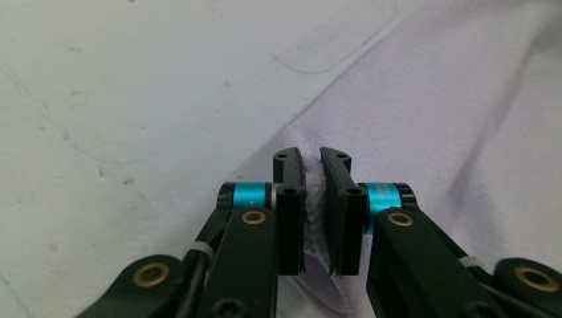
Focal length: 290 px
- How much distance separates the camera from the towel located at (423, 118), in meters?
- 0.189 m
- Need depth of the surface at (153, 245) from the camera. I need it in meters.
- 0.135 m
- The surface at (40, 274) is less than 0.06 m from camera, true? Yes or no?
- No
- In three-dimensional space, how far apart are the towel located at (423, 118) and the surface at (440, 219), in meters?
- 0.066 m
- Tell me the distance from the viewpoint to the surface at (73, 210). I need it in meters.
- 0.136 m
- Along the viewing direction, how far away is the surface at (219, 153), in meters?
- 0.163 m
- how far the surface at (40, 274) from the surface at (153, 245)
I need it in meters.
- 0.045 m
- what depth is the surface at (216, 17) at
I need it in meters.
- 0.211 m
